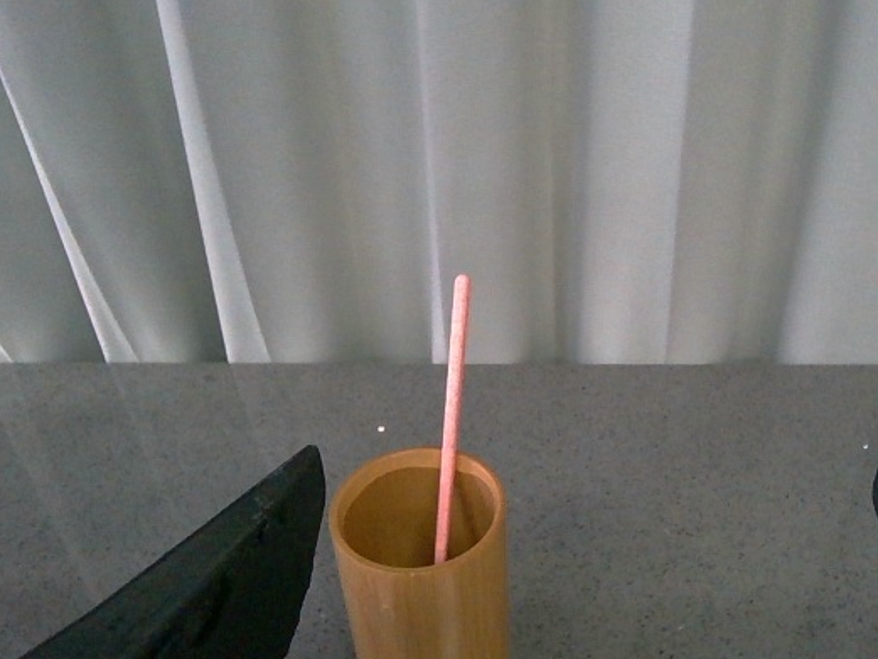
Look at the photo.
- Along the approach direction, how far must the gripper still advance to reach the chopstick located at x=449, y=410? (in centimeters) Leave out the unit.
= 17.9
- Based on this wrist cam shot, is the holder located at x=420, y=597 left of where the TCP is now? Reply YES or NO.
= YES
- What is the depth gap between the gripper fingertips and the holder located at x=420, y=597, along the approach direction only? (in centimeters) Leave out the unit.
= 10.8
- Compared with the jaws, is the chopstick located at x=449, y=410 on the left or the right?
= left
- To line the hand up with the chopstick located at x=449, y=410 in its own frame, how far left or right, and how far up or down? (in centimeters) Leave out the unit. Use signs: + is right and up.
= -4.7, -13.0
